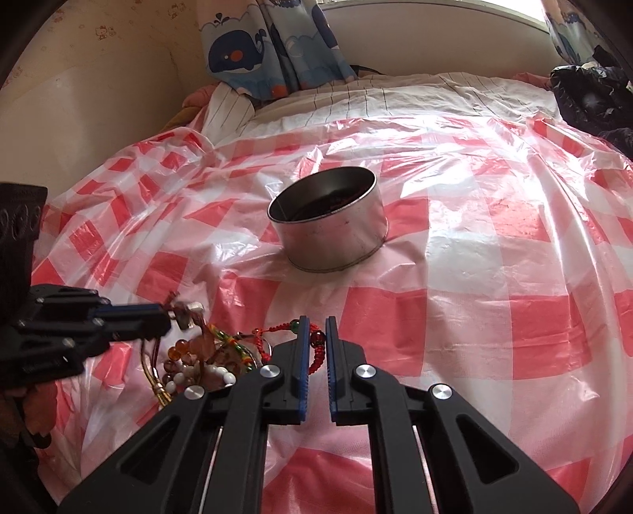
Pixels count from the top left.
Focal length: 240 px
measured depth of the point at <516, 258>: 13.4 cm
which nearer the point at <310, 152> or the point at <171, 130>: the point at <310, 152>
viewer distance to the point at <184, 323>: 14.0 cm
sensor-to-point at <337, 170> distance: 23.3 cm
